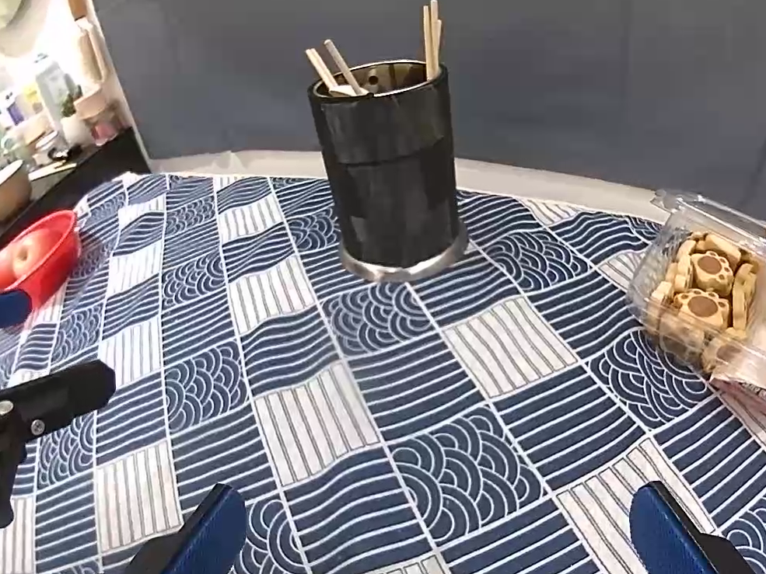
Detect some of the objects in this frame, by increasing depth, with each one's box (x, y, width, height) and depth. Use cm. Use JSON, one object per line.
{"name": "paw-shaped cookie", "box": [701, 328, 43, 46], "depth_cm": 27.7}
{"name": "paw-shaped cookie", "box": [673, 289, 57, 40], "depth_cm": 29.2}
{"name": "black cylindrical container", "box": [309, 61, 158, 219], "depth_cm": 31.3}
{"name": "paw-shaped cookie", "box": [692, 251, 42, 46], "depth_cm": 31.6}

